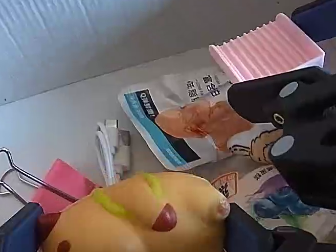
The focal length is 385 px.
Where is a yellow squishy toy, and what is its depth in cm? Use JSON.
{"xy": [136, 237], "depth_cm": 12.0}
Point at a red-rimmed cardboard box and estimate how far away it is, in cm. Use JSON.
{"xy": [84, 2], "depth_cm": 20.8}
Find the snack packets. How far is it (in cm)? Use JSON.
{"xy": [177, 114], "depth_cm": 22.4}
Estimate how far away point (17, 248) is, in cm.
11.0
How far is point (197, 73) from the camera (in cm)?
24.4
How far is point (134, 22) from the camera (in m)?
0.23
